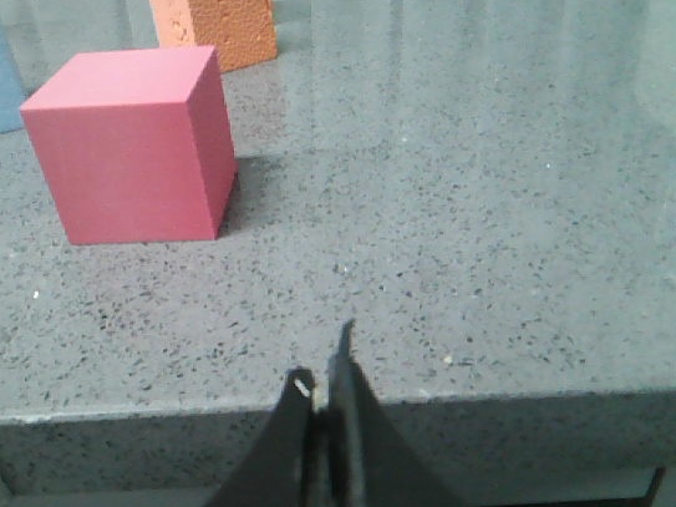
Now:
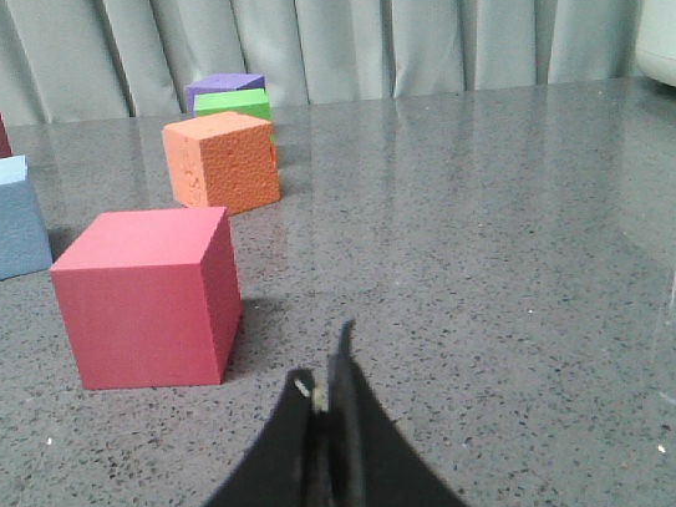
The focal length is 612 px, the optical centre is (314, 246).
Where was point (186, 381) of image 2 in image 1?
[178, 236]
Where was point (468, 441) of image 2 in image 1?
[478, 292]
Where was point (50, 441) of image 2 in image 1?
[36, 294]
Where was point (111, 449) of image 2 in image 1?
[101, 301]
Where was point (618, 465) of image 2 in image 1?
[637, 314]
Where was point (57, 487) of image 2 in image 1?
[45, 338]
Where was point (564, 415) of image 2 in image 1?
[582, 266]
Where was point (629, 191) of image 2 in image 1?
[659, 44]
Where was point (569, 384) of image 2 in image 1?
[588, 236]
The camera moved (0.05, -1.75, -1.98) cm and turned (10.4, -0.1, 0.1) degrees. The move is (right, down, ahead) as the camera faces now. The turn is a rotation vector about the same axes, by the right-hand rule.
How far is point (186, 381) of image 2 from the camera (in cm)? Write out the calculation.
Same point in image 1: (178, 236)
Lens distortion: small
Without the rotation = (178, 236) rotated by (-10.4, 0.1, -0.1) degrees = (177, 348)
Shift in y = 348 − 381 = -33 px
Pixels from centre = 348 − 246 = 102 px
Depth = (focal length × move down − pixels from centre × move ahead) ÷ shift = (612 × (-1.75) − 102 × (-1.98)) ÷ (-33) = (-1071 − (-201.96)) ÷ (-33) = -869.04 ÷ (-33) = 26.3 cm
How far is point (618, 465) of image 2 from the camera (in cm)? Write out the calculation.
Same point in image 1: (637, 314)
Lens distortion: small
Without the rotation = (637, 314) rotated by (-10.4, 0.1, -0.1) degrees = (651, 430)
Shift in y = 430 − 465 = -35 px
Pixels from centre = 430 − 246 = 184 px
Depth = (focal length × move down − pixels from centre × move ahead) ÷ shift = (612 × (-1.75) − 184 × (-1.98)) ÷ (-35) = (-1071 − (-364.32)) ÷ (-35) = -706.68 ÷ (-35) = 20.2 cm
